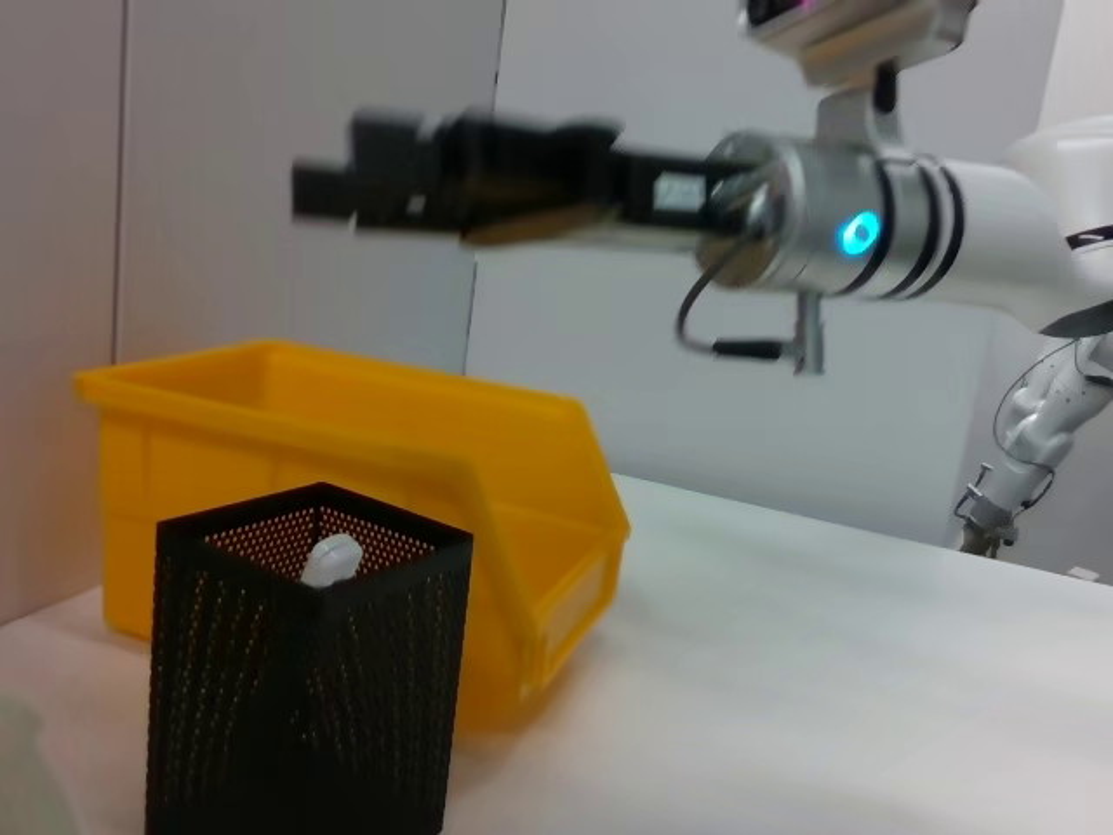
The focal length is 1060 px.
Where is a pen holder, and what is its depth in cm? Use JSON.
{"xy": [315, 698], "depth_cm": 30.0}
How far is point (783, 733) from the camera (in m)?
0.473
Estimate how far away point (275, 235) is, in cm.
61.0
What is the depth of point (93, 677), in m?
0.446
